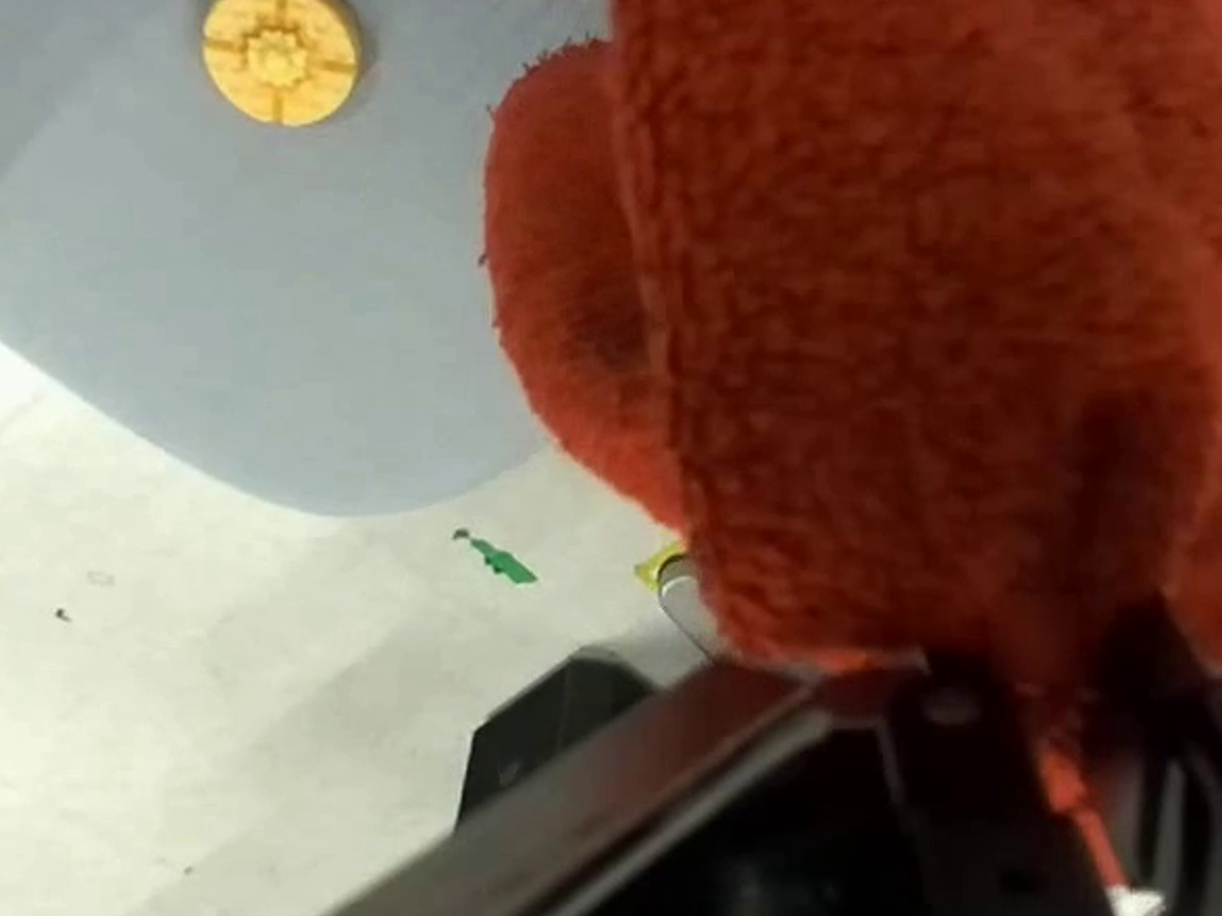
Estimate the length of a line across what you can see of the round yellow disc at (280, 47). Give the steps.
Physical span ≈ 7.2 cm
Edge pixels: (205, 47), (359, 47)
Span in the image = 359 - 205 = 154 px
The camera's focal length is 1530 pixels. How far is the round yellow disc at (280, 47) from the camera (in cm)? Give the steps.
Distance = focal length * physical span / span in the image = 1530 * 7.2 / 154 = 71.5 cm
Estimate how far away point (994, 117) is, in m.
0.138
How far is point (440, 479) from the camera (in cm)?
89.3
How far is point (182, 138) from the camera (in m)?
0.773
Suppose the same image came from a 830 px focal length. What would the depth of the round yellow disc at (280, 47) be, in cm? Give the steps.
Distance = focal length * physical span / span in the image = 830 * 7.2 / 154 = 38.8 cm
